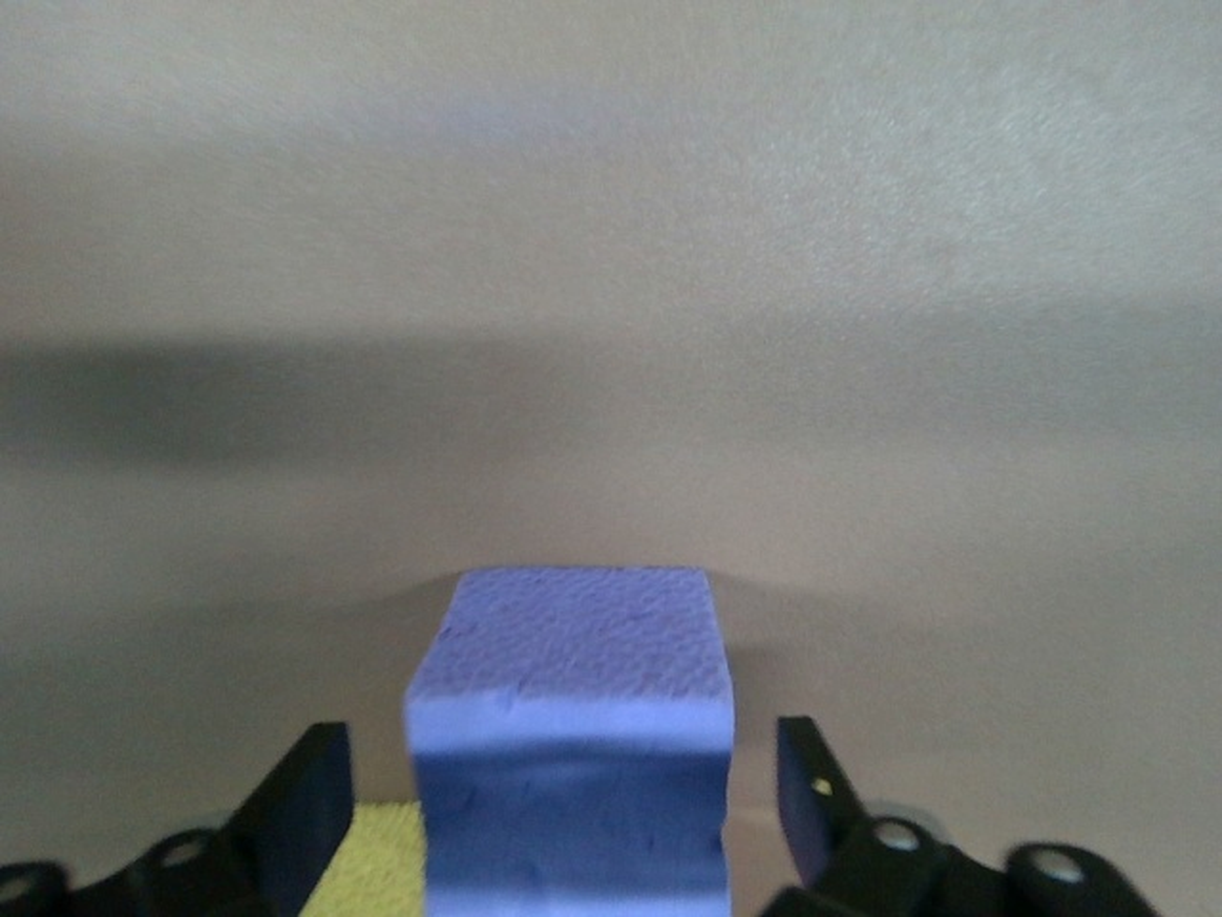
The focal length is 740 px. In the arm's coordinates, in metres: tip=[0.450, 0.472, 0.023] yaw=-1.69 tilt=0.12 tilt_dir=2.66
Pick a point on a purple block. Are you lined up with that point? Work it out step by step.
Purple block: pixel (569, 698)
Going straight down, the gripper lands at: (566, 730)
Gap right in the picture ≈ 0.004 m
Gap up in the picture ≈ 0.027 m
Picture right, in the arm's axes = (cos(yaw), sin(yaw)) = (cos(-1.69), sin(-1.69)) = (-0.119, -0.993)
Picture up, in the arm's axes = (-sin(yaw), cos(yaw)) = (0.993, -0.119)
Move = gap right × picture right + gap up × picture up = 0.004 × (-0.119, -0.993) + 0.027 × (0.993, -0.119) = (0.026, -0.007) m
Goal = tip + move = (0.450, 0.472) + (0.026, -0.007) = (0.476, 0.465) m
Distance to move = √(0.026² + (-0.007)²) = 0.027 m
Lined up (within 0.02 m)? 0.027 ≥ 0.02, so no
